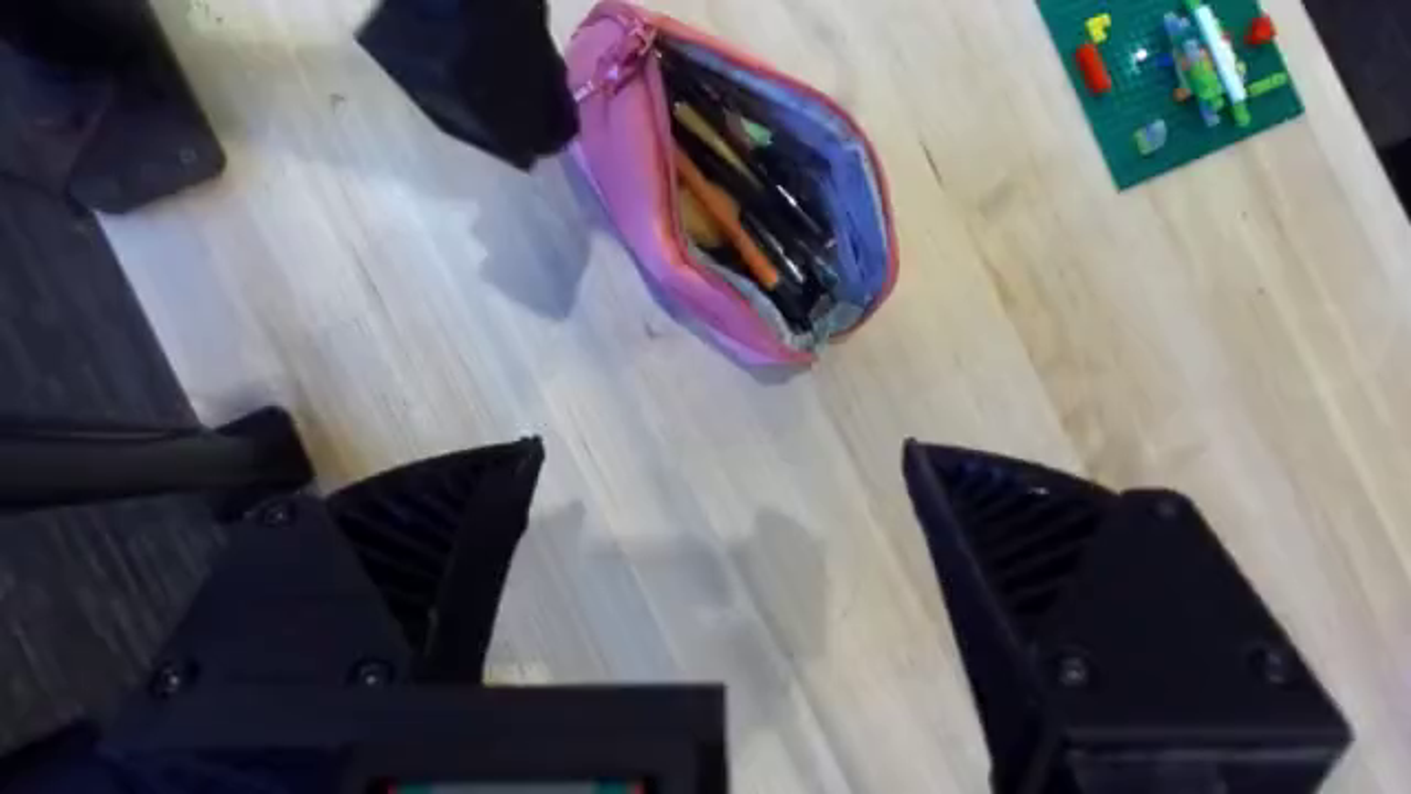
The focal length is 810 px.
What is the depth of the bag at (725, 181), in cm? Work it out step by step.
Physical span ≈ 21.5 cm
Edges: (567, 50), (877, 306)
Apparent span = √((877 − 567)² + (306 − 50)²) = 402 px
Distance from the camera = focal length × physical span / apparent span = 810 × 21.5 / 402 = 43.3 cm
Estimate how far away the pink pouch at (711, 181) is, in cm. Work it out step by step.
Physical span ≈ 12.2 cm
Edges: (635, 258), (807, 86)
Apparent span = √((807 − 635)² + (258 − 86)²) = 243 px
Distance from the camera = focal length × physical span / apparent span = 810 × 12.2 / 243 = 40.7 cm
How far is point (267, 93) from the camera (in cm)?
44.6
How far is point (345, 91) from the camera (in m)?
0.453
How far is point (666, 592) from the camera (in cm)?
46.4
